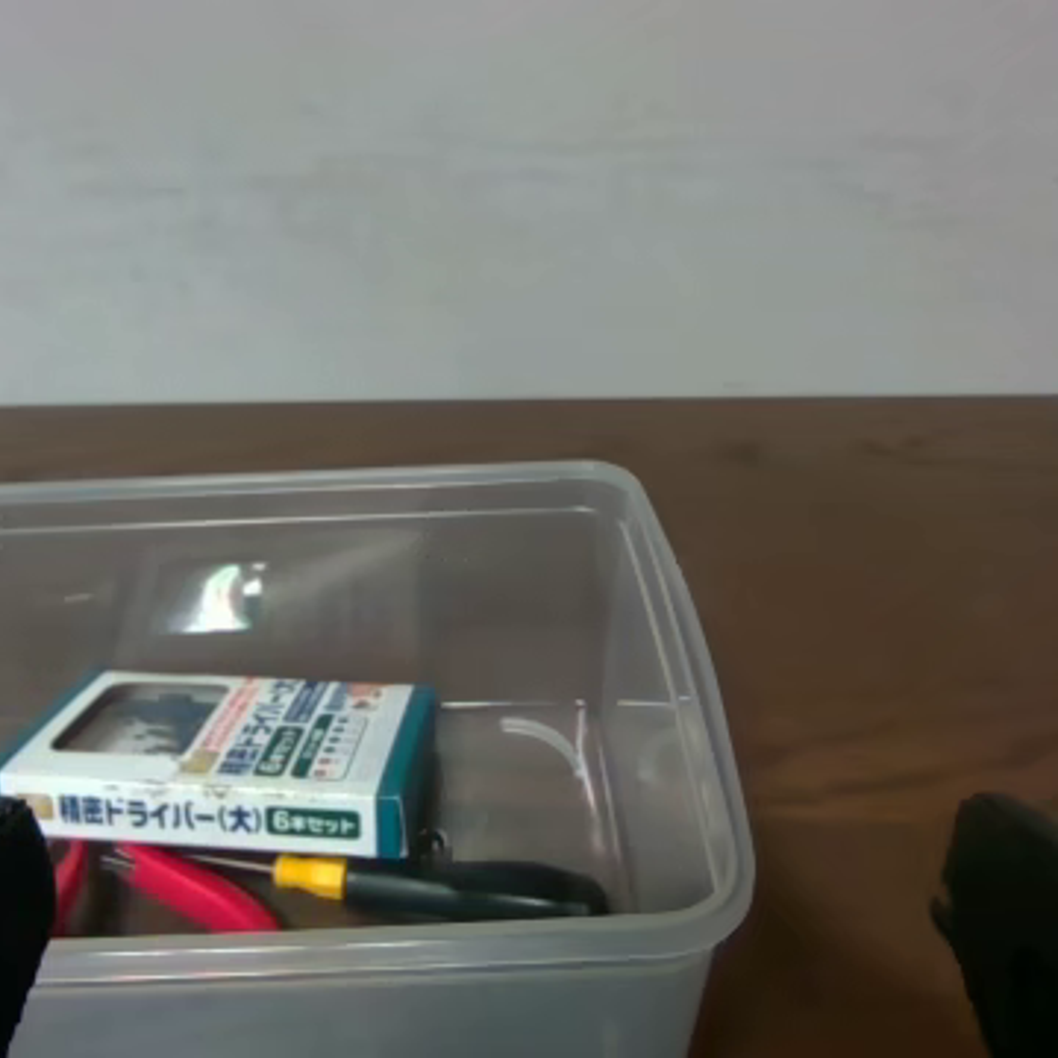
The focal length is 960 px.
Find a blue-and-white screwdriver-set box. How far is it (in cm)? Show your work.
Position in the image: (210, 762)
Opposite edges: (9, 748), (428, 774)
Span in the image = sqrt((428 - 9)^2 + (774 - 748)^2) = 420 px
Actual span ≈ 13.3 cm
Depth = focal length * actual span / span in the image = 960 * 13.3 / 420 = 30.4 cm
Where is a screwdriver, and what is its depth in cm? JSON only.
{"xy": [492, 891], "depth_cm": 27.5}
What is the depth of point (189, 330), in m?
0.614
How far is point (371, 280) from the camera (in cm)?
59.0
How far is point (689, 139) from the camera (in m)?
0.537
